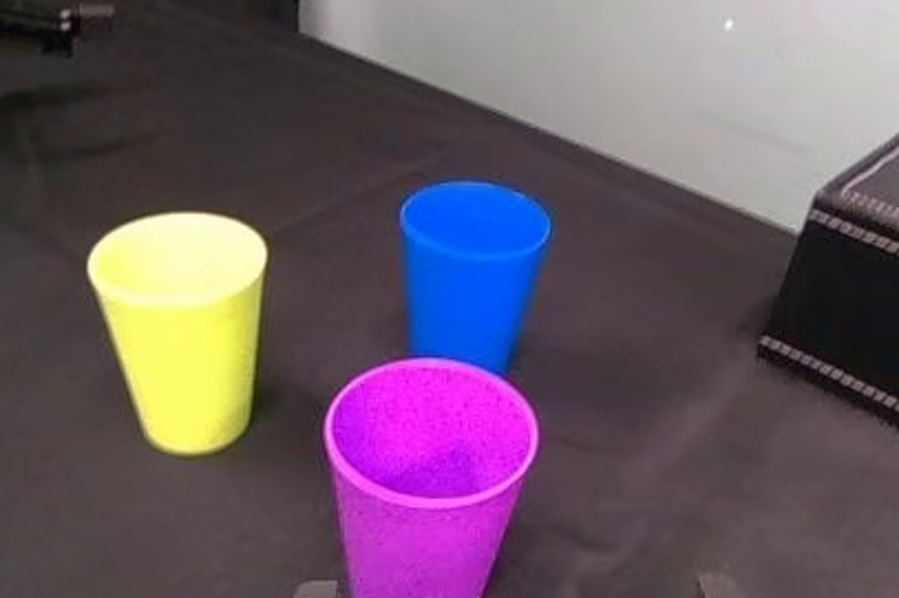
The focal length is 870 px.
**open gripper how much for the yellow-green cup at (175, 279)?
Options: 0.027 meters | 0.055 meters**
0.055 meters

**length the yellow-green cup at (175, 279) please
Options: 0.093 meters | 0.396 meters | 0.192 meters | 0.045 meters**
0.093 meters

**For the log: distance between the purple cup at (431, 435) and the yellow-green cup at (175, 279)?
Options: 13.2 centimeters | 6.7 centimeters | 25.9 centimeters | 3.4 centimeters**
13.2 centimeters

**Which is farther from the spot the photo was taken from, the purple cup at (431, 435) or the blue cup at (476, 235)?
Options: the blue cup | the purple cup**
the blue cup

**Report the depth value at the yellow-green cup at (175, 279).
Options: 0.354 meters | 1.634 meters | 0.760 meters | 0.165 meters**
0.354 meters

